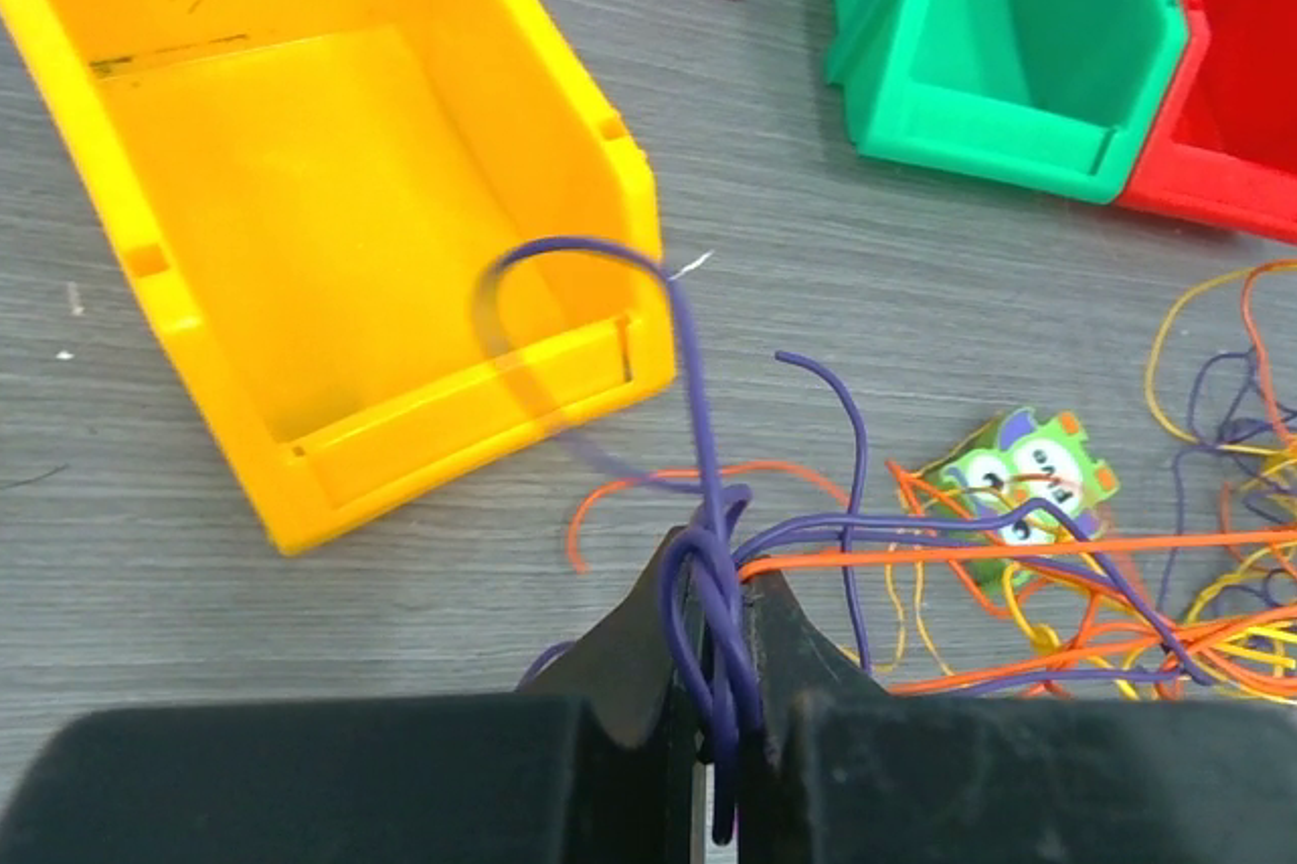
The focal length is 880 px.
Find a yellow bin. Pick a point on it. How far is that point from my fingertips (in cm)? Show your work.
Where the fingertips would meet: pixel (720, 575), depth: about 14.9 cm
Yellow bin: pixel (336, 132), depth: about 28.7 cm
Ahead = object depth - fingertip depth = 28.7 - 14.9 = 13.8 cm
Right of the fingertips: about -12.9 cm
Down from the fingertips: about -12.9 cm
Straight-line distance = sqrt(ahead^2 + right^2 + down^2) = sqrt(13.8^2 + (-12.9)^2 + (-12.9)^2) = 22.9 cm
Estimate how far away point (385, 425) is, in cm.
22.0
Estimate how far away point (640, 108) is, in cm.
33.5
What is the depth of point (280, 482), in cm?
20.6
